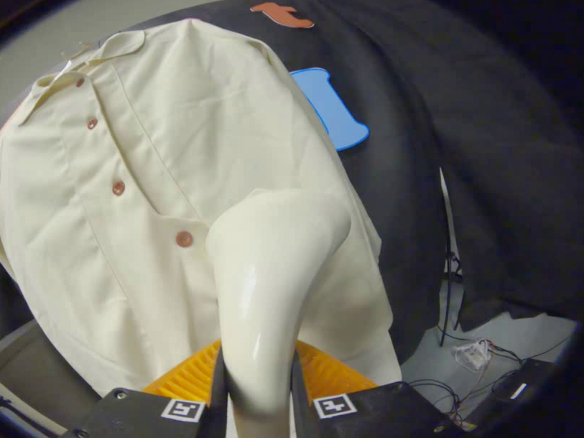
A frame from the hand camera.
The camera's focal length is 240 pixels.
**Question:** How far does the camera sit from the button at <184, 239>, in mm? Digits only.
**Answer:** 179

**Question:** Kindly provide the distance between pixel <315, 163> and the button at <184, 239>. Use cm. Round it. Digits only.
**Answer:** 13

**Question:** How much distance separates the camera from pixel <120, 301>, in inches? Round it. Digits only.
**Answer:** 6

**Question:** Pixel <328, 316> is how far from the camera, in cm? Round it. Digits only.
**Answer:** 19

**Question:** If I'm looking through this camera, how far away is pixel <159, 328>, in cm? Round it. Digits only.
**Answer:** 16

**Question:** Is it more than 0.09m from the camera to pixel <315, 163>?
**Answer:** yes

